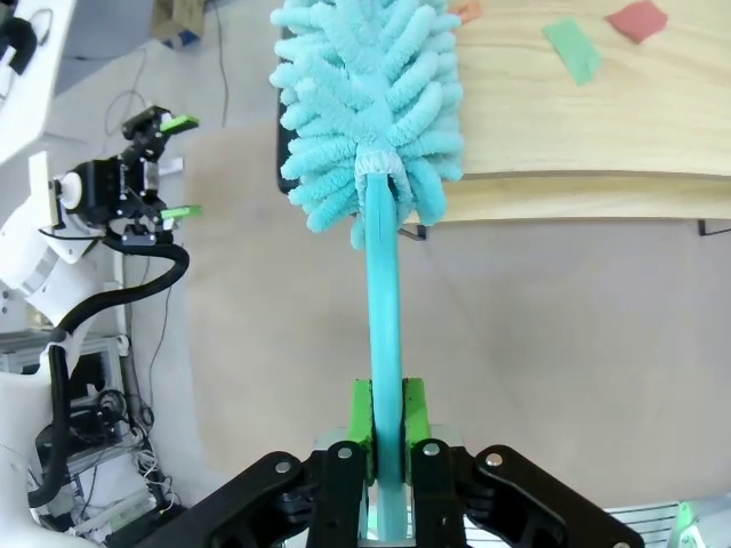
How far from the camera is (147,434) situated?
1897mm

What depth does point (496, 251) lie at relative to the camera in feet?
1.664

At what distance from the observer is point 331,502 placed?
8.5 centimetres

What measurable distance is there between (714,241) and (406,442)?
55.4cm

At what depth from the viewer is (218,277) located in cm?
63.8

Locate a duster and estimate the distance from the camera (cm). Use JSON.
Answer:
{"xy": [368, 109], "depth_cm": 11.9}

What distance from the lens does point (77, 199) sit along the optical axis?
0.356 m

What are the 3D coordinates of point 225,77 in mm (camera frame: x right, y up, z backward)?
(-630, 941, -1638)

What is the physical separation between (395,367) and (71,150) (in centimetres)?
284.0

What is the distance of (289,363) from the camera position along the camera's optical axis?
23.84 inches

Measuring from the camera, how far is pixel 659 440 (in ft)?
1.444

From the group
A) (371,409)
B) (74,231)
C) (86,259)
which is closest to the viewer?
(371,409)

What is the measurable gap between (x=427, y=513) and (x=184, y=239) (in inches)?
26.47

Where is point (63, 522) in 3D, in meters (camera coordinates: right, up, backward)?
(-1.487, -1.182, -1.386)

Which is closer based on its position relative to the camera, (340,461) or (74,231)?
(340,461)

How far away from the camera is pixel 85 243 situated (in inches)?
15.64

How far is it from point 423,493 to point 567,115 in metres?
0.174

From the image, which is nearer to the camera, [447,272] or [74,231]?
[74,231]
